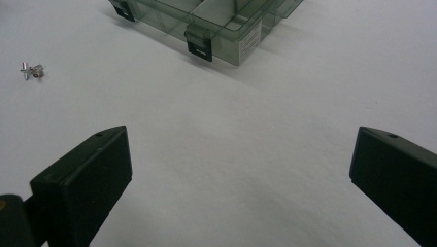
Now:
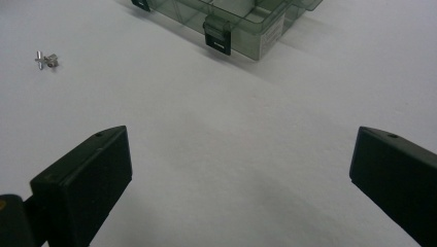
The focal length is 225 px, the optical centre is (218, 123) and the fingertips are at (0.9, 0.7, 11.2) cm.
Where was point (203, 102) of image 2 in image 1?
[187, 107]
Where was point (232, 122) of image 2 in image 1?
[215, 125]
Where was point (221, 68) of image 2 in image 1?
[203, 74]
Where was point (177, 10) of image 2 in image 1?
[161, 20]
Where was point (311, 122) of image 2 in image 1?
[290, 123]
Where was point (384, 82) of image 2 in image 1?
[356, 83]
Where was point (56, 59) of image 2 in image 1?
[41, 69]
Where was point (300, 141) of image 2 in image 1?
[280, 141]
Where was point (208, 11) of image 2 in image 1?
[189, 20]
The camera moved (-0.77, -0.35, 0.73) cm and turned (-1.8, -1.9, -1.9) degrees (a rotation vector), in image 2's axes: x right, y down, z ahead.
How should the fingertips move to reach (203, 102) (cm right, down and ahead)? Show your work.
In image 1: (187, 107)
Lens distortion: small
With the camera's turn undone = (187, 107) rotated by (1.8, 1.9, 1.9) degrees = (195, 99)
Disparity in x = 195 - 203 = -8 px, too small to triangulate
Estimated depth: about 18.9 cm
Right of the camera = (x - centre x) * depth / focal length = (203 - 218) * 18.9 / 225 = -1.3 cm
Down from the camera = (y - centre y) * depth / focal length = (102 - 123) * 18.9 / 225 = -1.8 cm
Offset = (right, down, depth) - fingertips = (-1.3, -1.8, 18.9) - (0.9, 0.7, 11.2) = (-2.2, -2.5, 7.7) cm
Between the fingers? no
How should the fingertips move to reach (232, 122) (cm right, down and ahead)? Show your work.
In image 1: (215, 125)
Lens distortion: small
With the camera's turn undone = (215, 125) rotated by (1.8, 1.9, 1.9) degrees = (223, 118)
Disparity in x = 223 - 232 = -9 px, too small to triangulate
Estimated depth: about 17.7 cm
Right of the camera = (x - centre x) * depth / focal length = (232 - 218) * 17.7 / 225 = 1.1 cm
Down from the camera = (y - centre y) * depth / focal length = (122 - 123) * 17.7 / 225 = -0.1 cm
Offset = (right, down, depth) - fingertips = (1.1, -0.1, 17.7) - (0.9, 0.7, 11.2) = (0.2, -0.8, 6.5) cm
Between the fingers? no
